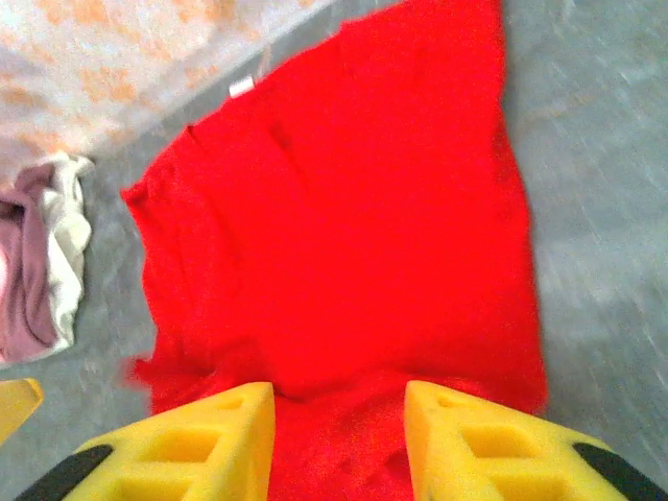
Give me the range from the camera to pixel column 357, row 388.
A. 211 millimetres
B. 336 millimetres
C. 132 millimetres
A.
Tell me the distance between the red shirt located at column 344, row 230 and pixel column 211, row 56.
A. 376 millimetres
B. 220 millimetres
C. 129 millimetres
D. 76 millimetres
B.
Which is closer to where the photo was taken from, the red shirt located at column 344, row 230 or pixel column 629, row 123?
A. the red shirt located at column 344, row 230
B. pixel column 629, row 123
B.
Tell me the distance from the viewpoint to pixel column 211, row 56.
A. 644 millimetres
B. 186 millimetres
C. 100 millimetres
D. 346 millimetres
D.
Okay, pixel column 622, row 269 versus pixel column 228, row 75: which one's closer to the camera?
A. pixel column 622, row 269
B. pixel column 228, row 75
A.
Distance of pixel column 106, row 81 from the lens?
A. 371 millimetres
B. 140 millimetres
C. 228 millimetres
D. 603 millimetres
A.
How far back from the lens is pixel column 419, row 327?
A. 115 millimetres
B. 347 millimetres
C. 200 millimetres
C.
